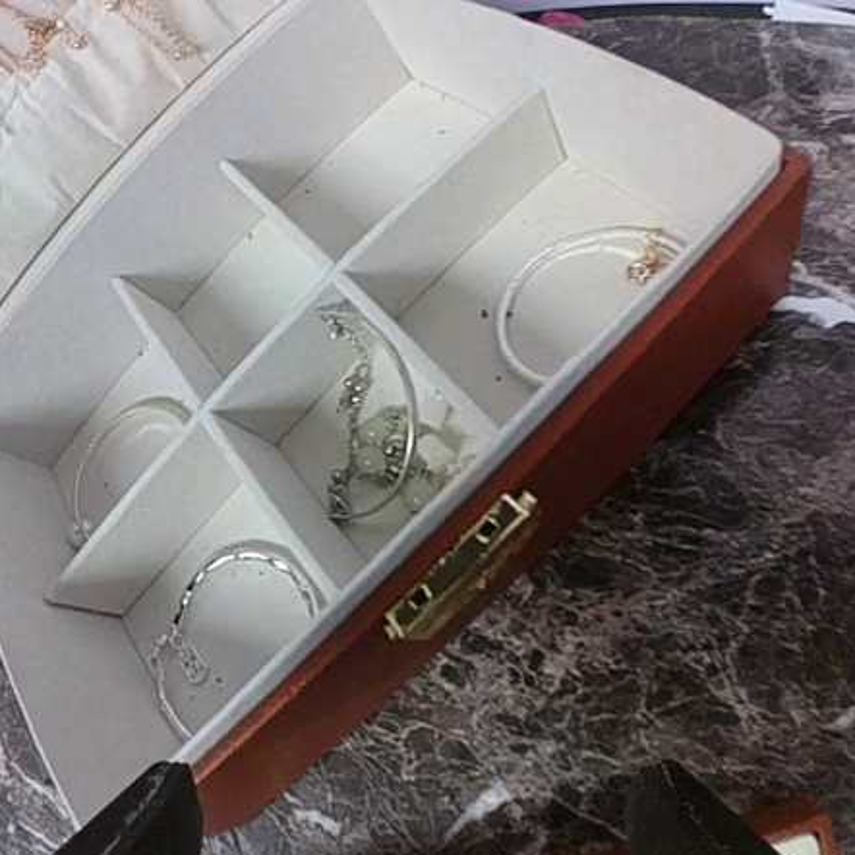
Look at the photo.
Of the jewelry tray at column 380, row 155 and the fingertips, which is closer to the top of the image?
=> The jewelry tray at column 380, row 155 is closer to the top edge than the fingertips.
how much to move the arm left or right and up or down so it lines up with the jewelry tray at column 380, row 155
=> Approximately 0.5 inches left and 3.7 inches up.
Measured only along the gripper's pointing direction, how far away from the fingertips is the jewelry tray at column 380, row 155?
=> I'd say 7.6 inches.
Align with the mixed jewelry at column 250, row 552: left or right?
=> Going by the photo, left.
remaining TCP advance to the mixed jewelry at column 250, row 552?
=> About 4.1 inches along the axis.
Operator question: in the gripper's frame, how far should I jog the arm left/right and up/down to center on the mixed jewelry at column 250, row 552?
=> Go 2.0 inches left and 0.8 inches down.
